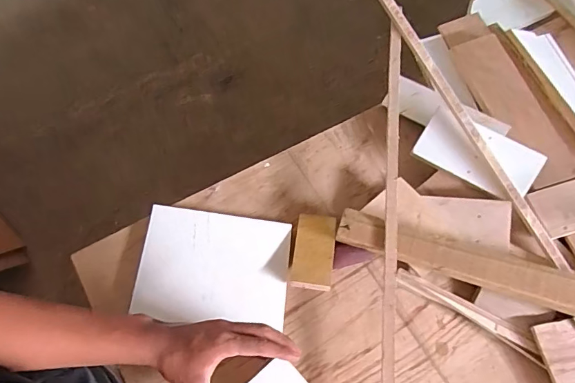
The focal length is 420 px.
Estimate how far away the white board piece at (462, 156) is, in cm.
72.6
